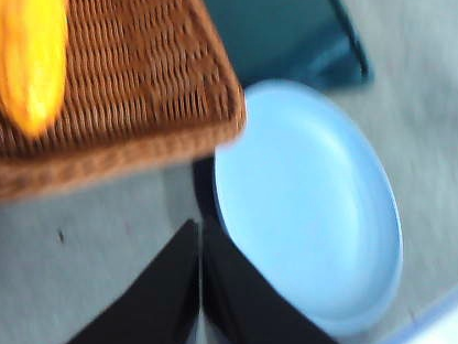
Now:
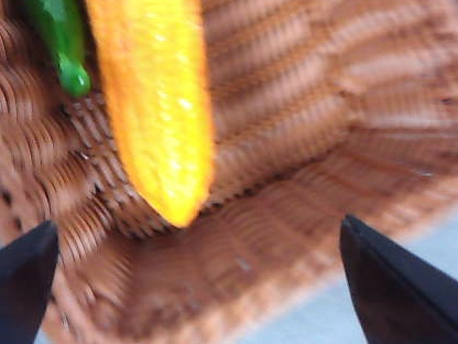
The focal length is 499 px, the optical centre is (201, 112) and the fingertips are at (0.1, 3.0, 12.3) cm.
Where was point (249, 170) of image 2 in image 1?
[80, 129]
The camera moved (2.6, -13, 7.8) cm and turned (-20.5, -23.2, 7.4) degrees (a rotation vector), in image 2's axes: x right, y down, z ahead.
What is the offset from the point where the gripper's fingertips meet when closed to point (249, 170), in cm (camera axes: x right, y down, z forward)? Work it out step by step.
Same point in image 1: (80, 129)
Lens distortion: small
Without the rotation = (80, 129) rotated by (20.5, 23.2, -7.4) degrees = (277, -54)
Parallax in y = -54 - 170 = -224 px
Pixels from centre = -54 - 112 = -166 px
Depth = (focal length * move down - pixels from centre * move ahead) / parallax = (499 * (-13) - (-166) * 7.8) / (-224) = (-6487 - (-1294.8)) / (-224) = -5192.2 / (-224) = 23.2 cm
Right of the camera = (x - centre x) * depth / focal length = (249 - 201) * 23.2 / 499 = 2.2 cm
Down from the camera = (y - centre y) * depth / focal length = (170 - 112) * 23.2 / 499 = 2.7 cm
From the fingertips = (right, down, depth) - fingertips = (2.2, 2.7, 23.2) - (0.1, 3.0, 12.3) = (2.1, -0.3, 10.9) cm
Between the fingers? no
